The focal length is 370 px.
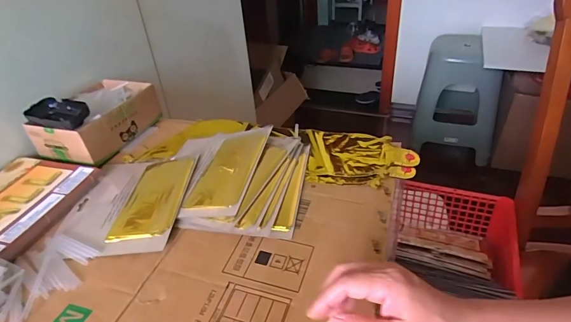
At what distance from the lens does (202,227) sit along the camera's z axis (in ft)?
1.509

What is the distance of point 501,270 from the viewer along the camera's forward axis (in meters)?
0.887

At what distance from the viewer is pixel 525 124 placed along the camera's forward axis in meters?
1.830

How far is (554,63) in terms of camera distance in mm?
746

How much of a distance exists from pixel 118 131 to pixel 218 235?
31.0 centimetres

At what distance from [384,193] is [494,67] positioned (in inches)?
56.45

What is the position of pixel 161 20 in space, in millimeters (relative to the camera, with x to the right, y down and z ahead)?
(-460, -522, 1374)

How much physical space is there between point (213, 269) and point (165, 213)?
0.357 feet

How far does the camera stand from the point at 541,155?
84.0 centimetres

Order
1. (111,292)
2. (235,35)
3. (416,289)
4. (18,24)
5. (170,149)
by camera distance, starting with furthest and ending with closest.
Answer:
(235,35) > (18,24) > (170,149) > (111,292) > (416,289)

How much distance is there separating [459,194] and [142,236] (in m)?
0.743

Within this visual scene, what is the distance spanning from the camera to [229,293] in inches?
15.48

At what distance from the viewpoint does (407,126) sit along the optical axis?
2.380 metres

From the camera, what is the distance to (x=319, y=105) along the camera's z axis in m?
2.428

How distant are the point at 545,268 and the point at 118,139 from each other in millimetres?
1037

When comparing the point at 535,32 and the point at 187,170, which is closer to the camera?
the point at 187,170

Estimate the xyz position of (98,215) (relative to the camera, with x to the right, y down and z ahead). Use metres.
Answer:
(-0.253, 0.073, 0.499)

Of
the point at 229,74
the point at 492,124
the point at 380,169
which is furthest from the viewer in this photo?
the point at 492,124

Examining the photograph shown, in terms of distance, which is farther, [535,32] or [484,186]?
[484,186]

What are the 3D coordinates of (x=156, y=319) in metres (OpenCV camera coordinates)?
(-0.131, 0.160, 0.375)

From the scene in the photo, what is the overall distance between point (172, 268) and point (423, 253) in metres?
0.584

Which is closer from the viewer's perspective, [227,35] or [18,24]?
[18,24]

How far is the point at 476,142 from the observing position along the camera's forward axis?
190.4 centimetres
